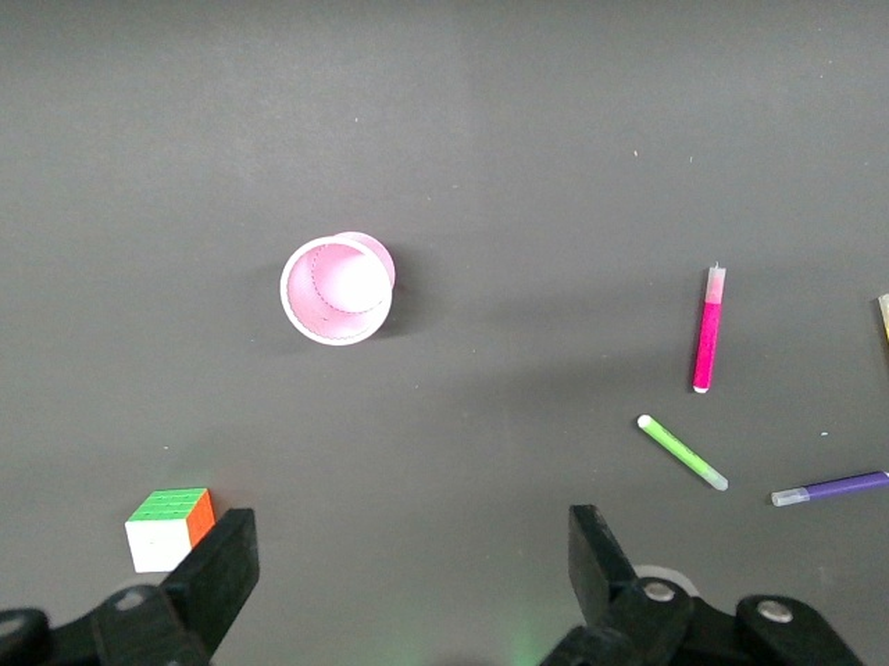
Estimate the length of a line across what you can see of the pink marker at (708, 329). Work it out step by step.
Actual size ≈ 13.2 cm
Edge pixels: (700, 393), (718, 266)
Size in the image = √((718 - 700)² + (393 - 266)²) = 128 px
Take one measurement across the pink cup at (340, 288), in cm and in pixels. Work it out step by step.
Actual size ≈ 8.9 cm
Edge pixels: (281, 288), (391, 288)
Size in the image = 391 - 281 = 110 px
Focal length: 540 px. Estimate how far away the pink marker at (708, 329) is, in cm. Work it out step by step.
Depth = focal length · actual size / size in the image = 540 · 13.2 / 128 = 55.7 cm
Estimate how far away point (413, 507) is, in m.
0.606
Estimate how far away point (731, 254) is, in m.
0.539
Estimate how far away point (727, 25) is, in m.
0.481
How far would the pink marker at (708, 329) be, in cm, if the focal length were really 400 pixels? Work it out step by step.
Depth = focal length · actual size / size in the image = 400 · 13.2 / 128 = 41.2 cm
